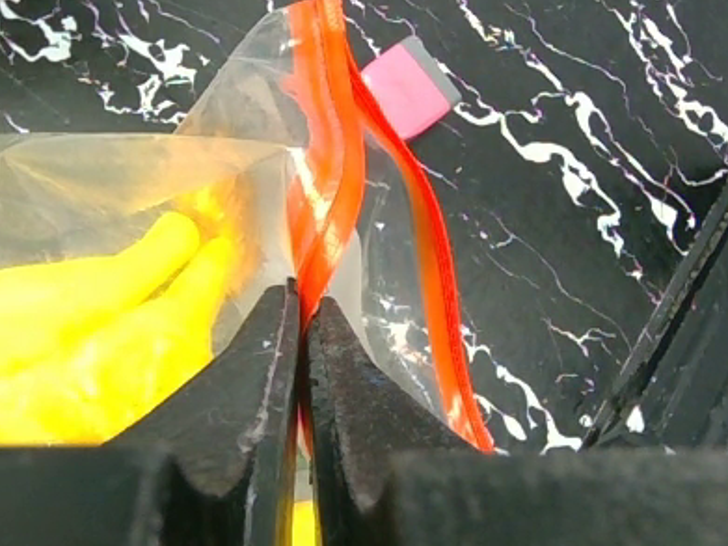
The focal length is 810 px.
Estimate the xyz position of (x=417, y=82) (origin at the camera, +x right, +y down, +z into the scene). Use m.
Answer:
(0.026, -0.094, 0.396)

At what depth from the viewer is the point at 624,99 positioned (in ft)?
1.577

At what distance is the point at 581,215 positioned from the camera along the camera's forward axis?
447 mm

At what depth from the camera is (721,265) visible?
1.578 ft

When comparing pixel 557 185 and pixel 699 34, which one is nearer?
pixel 557 185

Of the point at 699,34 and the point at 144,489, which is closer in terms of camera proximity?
the point at 144,489

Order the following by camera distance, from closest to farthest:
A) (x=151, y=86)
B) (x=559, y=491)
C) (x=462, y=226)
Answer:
(x=559, y=491) < (x=151, y=86) < (x=462, y=226)

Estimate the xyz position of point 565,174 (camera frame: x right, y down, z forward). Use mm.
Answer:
(110, -55, 449)

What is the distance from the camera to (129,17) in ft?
1.202

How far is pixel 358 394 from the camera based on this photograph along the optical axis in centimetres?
9.8

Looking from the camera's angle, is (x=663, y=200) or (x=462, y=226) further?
(x=663, y=200)

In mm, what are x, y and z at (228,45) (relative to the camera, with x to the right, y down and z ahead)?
(-66, -111, 383)

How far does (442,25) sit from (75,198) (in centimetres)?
22.9

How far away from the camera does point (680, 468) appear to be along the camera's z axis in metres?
0.035

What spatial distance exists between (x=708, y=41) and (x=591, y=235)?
17.8 centimetres

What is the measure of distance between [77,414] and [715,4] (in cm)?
49.3

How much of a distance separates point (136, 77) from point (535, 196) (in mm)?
216

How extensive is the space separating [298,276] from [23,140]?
242 mm

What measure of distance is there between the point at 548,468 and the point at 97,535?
0.020 m

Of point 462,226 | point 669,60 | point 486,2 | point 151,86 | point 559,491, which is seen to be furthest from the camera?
point 669,60

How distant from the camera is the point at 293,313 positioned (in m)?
0.135

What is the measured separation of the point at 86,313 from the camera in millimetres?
231

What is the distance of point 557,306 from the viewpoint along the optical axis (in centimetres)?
42.7
